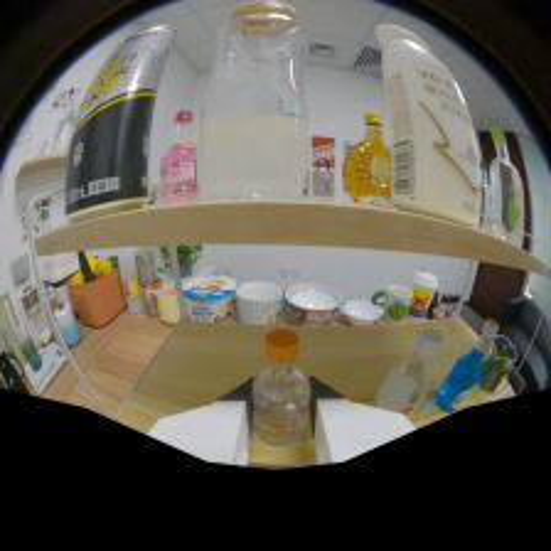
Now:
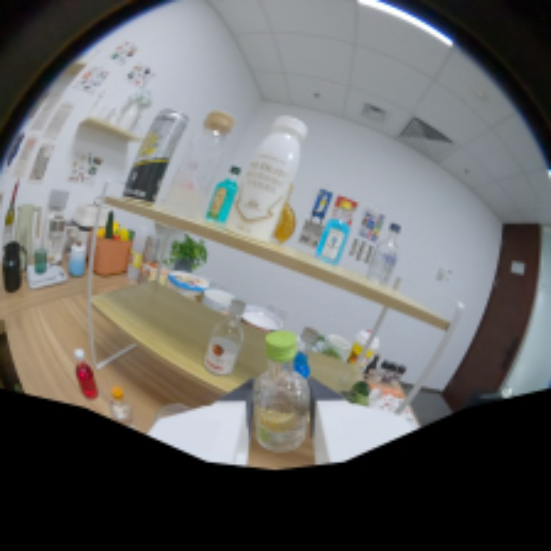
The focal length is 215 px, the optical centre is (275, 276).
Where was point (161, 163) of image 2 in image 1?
[137, 99]
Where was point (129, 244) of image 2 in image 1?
[116, 275]
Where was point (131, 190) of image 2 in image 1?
[81, 190]
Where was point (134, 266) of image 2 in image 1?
[133, 297]
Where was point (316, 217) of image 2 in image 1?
hidden
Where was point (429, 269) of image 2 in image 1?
hidden
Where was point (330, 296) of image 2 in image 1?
hidden
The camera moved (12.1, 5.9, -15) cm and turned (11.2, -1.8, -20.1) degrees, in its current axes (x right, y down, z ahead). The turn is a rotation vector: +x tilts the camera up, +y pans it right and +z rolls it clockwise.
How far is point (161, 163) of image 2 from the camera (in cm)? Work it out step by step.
Match in image 1: (137, 99)
Lens distortion: too large to triangulate
Estimated depth ≈ 23.0 cm
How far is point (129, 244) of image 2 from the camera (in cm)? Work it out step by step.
Match in image 1: (116, 275)
Lens distortion: too large to triangulate
Estimated depth ≈ 69.5 cm
